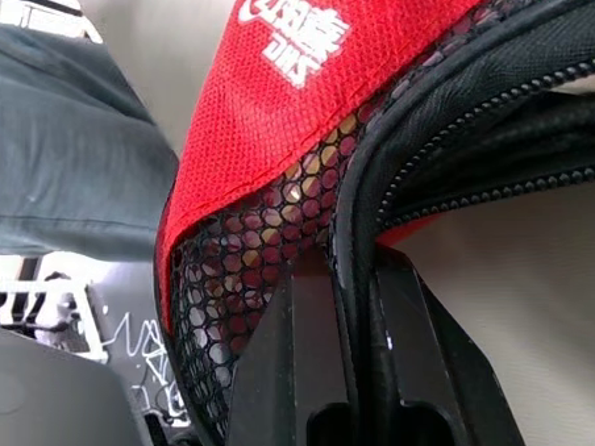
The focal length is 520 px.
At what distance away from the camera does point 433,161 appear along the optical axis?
0.291ft

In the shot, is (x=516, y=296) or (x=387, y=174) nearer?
(x=387, y=174)

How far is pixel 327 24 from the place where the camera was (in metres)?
0.103

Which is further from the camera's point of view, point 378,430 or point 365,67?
point 365,67

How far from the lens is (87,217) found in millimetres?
645

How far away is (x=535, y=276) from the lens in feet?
0.362

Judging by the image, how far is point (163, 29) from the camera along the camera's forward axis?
0.251 m

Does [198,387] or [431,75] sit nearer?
[431,75]

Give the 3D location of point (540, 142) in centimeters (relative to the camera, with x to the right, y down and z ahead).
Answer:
(3.9, -1.3, 8.4)

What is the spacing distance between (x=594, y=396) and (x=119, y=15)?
0.961ft

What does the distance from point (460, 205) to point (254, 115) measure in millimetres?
43

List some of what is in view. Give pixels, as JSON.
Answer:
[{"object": "mesh pocket", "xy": [271, 254]}]

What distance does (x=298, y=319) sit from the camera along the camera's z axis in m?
0.069

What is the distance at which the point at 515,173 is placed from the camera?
8.8 cm

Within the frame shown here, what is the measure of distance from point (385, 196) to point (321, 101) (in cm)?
2.1

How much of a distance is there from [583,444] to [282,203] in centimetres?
7.9

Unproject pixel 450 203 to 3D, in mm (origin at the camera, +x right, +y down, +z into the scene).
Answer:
(28, -4, 94)

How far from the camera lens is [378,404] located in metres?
0.065
